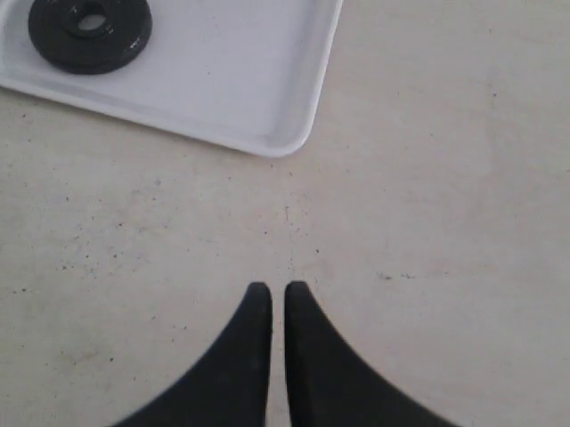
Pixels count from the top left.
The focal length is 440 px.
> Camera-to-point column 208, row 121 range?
approximately 33.5 cm
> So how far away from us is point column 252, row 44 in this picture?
approximately 36.1 cm
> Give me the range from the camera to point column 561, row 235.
approximately 32.8 cm
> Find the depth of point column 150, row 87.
approximately 34.0 cm
